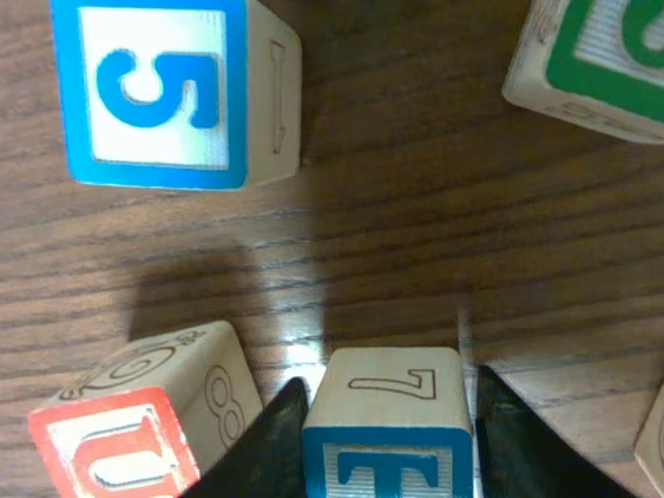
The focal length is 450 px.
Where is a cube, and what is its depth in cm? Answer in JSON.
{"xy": [179, 68], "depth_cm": 6.7}
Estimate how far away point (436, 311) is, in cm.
10.4
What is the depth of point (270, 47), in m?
0.076
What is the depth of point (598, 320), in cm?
10.0
